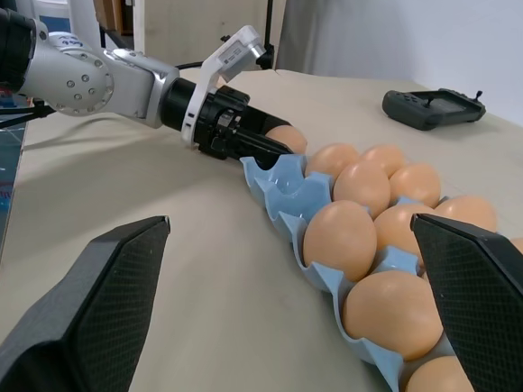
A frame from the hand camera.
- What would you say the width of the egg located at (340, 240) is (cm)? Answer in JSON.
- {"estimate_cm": 4.1}
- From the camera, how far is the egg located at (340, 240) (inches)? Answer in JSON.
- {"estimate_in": 7.9}
